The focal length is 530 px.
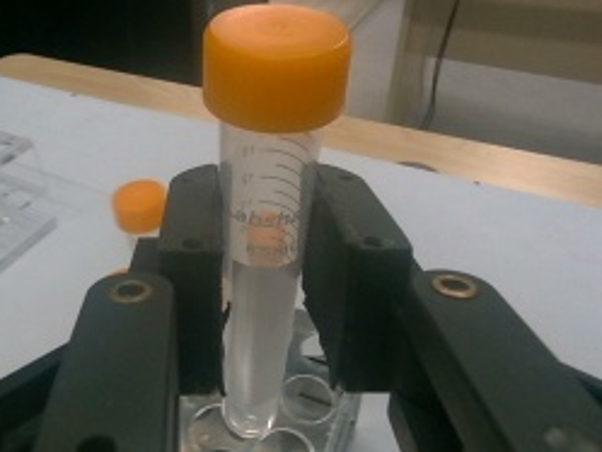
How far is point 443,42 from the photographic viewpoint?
59.27 inches

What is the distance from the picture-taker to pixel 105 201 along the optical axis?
1.277 ft

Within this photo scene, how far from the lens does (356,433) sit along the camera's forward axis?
263 mm

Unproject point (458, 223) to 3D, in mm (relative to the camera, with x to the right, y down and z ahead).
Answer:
(110, -2, 395)

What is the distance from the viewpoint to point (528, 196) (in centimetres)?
42.4

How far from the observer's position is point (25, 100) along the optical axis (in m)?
0.51

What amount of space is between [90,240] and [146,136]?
147 mm

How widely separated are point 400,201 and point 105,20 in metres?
1.25

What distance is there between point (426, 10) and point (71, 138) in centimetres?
128.5

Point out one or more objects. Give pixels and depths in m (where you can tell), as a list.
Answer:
- metal rack [291, 438]: 0.178 m
- orange cap [274, 64]

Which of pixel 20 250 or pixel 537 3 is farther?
pixel 537 3

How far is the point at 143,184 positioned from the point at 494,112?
2.05 metres

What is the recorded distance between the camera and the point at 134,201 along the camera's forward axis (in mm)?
186

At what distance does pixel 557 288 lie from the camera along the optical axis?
349 mm

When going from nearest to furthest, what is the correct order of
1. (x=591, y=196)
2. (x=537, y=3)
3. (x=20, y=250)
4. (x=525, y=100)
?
(x=20, y=250)
(x=591, y=196)
(x=537, y=3)
(x=525, y=100)

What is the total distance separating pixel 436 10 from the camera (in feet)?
4.88

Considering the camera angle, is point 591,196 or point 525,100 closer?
point 591,196

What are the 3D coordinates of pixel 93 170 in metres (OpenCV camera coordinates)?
(-0.175, -0.047, 0.423)
